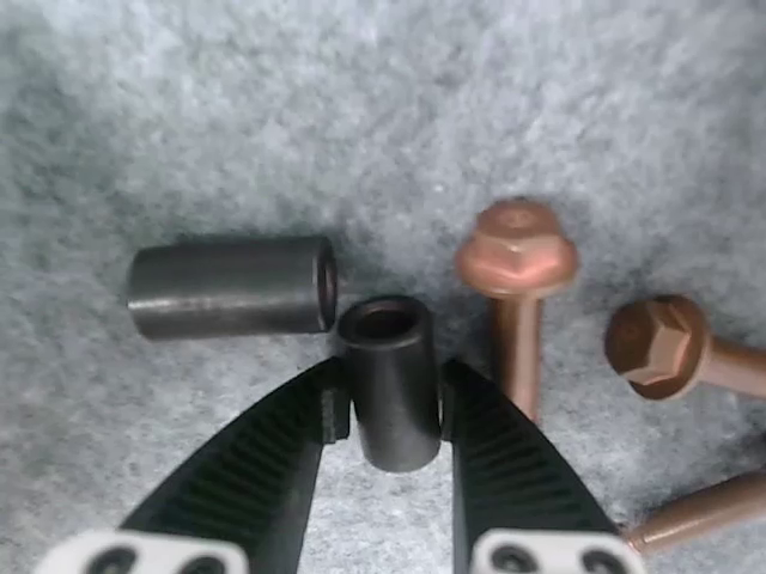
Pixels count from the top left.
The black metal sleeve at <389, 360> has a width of 17 mm.
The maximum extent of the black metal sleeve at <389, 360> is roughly 35 mm.
